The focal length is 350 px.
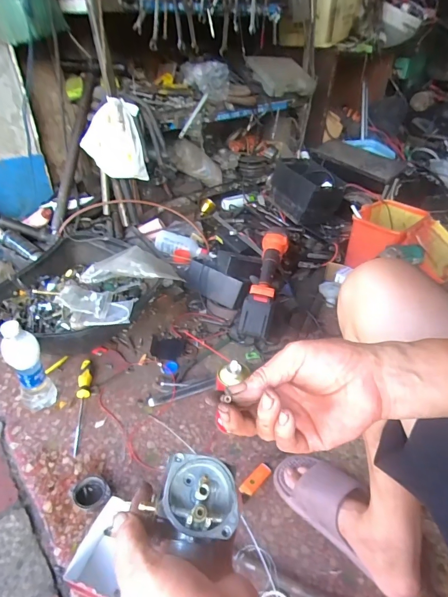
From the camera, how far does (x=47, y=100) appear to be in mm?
1325

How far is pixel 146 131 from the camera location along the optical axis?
1.101 meters

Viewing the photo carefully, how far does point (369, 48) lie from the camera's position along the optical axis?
145.6 cm

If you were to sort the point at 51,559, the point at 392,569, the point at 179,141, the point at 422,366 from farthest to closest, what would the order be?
the point at 179,141
the point at 51,559
the point at 392,569
the point at 422,366

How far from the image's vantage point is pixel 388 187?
114.4cm

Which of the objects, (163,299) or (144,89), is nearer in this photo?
(163,299)

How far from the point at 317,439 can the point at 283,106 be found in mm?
1476

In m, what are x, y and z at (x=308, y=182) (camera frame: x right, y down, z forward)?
(0.275, -0.379, 1.156)

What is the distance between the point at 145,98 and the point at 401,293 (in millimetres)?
1151

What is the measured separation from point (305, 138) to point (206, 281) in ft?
3.368

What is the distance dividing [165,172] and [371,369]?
1308mm

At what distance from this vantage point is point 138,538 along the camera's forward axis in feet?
0.783

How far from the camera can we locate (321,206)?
3.875ft

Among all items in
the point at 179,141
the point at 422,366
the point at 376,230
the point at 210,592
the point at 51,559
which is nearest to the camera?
the point at 210,592

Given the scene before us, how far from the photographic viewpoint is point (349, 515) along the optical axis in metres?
0.551

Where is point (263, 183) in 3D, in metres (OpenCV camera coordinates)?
(0.177, -0.514, 1.583)

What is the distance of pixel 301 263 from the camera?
110.8cm

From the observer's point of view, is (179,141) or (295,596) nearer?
(295,596)

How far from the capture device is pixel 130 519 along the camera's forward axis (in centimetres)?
25.6

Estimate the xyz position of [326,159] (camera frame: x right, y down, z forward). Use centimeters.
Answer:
(38.1, -51.3, 130.8)

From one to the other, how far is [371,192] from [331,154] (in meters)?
0.227

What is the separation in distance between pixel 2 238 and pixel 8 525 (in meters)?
0.853
